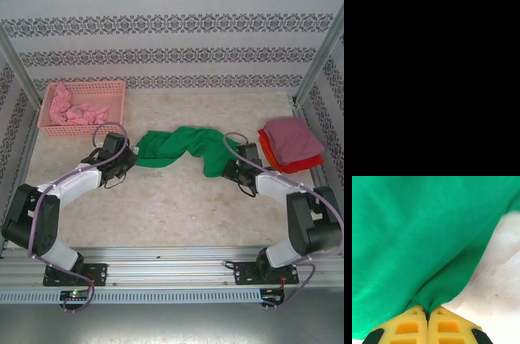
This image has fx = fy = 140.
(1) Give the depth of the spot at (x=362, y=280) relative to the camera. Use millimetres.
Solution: Approximately 113 mm.
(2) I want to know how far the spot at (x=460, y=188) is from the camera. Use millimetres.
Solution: Approximately 107 mm.
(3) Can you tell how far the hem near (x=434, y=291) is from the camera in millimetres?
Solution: Approximately 107 mm.
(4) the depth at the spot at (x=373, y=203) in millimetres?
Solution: Approximately 101 mm.
